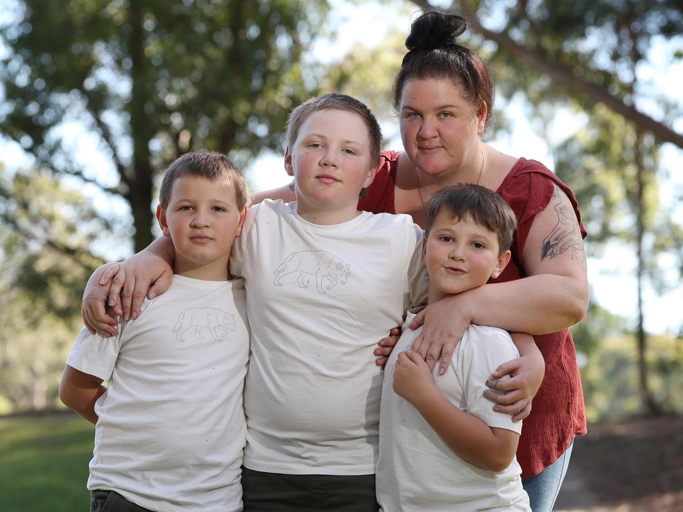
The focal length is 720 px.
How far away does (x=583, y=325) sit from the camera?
1438 centimetres

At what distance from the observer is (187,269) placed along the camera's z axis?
2486 mm

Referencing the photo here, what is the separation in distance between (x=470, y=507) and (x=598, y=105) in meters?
11.0

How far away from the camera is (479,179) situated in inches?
102

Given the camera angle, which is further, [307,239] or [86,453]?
[86,453]

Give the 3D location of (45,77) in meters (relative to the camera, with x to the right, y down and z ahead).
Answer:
(-3.78, -2.29, 9.23)

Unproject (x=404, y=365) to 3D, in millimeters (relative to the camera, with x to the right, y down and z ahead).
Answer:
(182, 317, 2088)

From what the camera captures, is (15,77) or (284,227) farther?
(15,77)

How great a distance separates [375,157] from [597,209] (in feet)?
46.8

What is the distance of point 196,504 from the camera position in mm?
2193

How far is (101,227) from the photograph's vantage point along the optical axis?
10.1 metres

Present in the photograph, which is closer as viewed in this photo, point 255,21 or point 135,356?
point 135,356

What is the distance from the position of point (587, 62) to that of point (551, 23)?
1.06 m

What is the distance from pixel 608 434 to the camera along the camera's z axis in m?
11.2

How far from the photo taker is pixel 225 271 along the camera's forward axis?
2.51m

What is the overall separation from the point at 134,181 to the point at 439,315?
8.70 m

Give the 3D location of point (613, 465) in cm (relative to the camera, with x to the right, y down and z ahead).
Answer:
(345, 266, 916)

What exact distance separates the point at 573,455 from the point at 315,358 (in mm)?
9350

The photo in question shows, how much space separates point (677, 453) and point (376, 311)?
325 inches

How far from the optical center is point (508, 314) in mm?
2154

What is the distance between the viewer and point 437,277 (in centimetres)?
219
